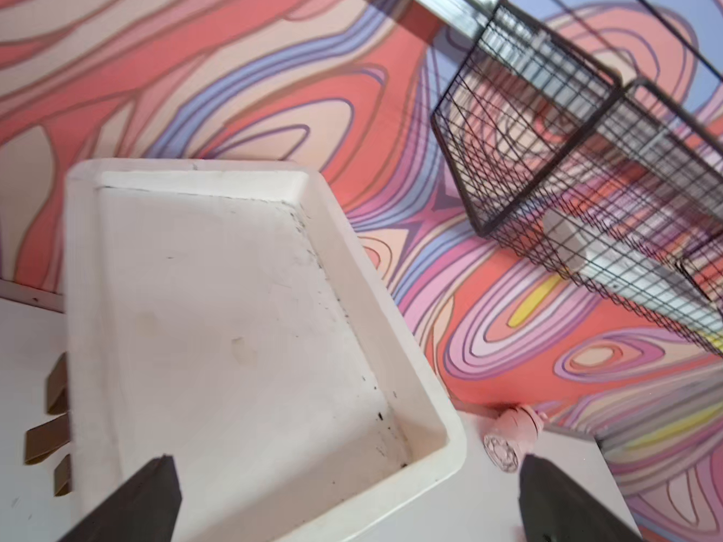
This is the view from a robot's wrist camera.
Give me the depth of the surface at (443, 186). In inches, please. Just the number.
16.0

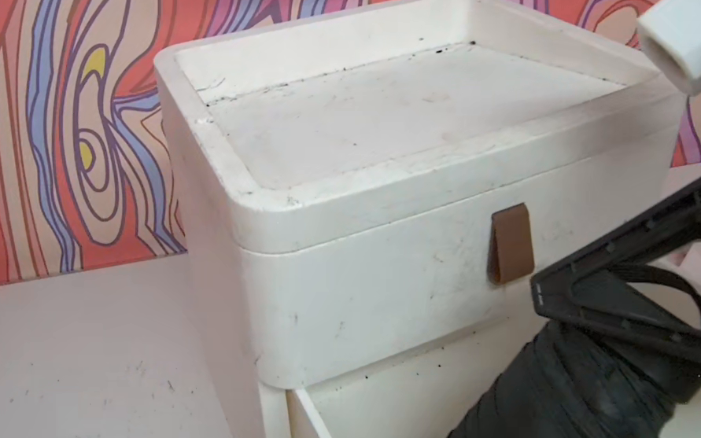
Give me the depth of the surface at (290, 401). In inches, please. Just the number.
10.8

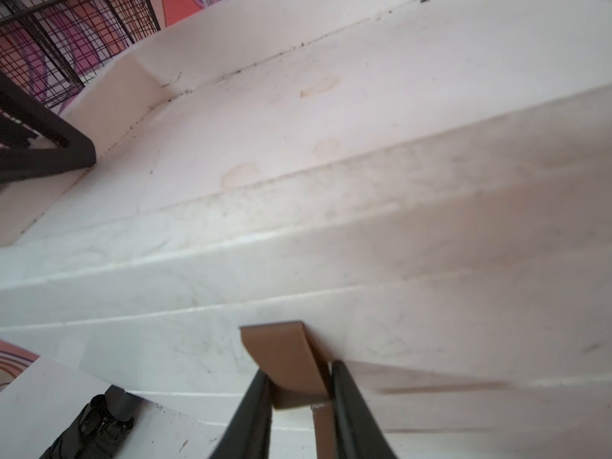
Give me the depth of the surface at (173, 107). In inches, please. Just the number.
7.5

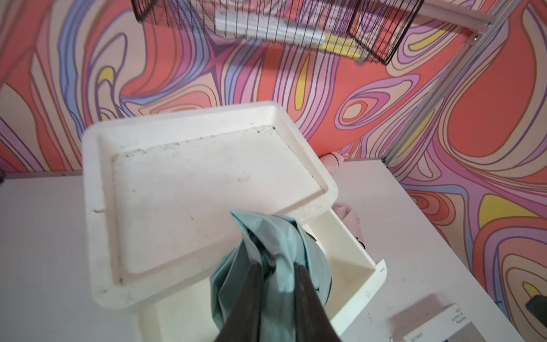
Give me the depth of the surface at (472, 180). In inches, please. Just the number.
21.7

